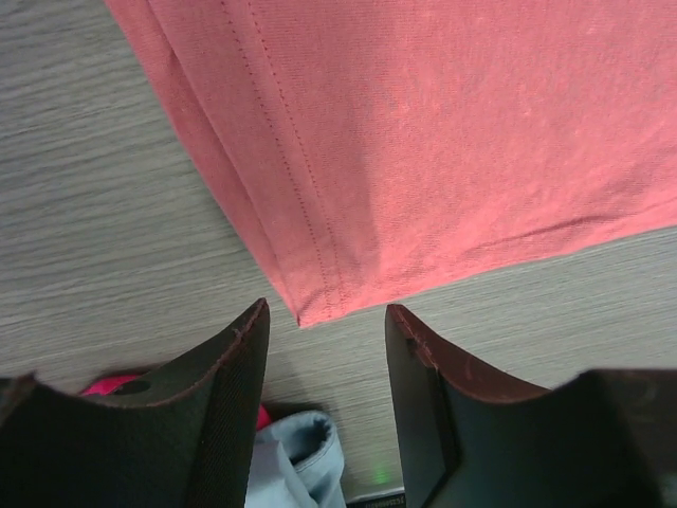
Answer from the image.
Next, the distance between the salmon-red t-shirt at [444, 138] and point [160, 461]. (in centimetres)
about 11.6cm
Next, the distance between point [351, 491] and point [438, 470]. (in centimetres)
about 30.0cm
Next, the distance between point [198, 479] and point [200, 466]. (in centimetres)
about 0.2cm
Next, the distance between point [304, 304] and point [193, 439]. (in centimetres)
about 10.0cm
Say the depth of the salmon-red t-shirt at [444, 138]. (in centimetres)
about 13.2cm
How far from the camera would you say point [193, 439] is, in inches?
about 2.6in
